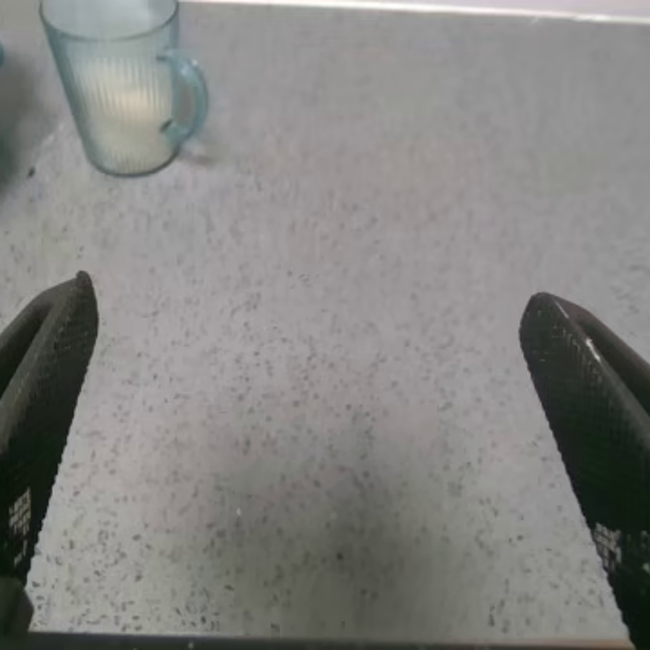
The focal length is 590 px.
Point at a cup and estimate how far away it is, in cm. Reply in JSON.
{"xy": [120, 82], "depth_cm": 35.9}
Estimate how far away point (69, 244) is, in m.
0.39
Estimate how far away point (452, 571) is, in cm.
28.5
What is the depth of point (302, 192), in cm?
42.7
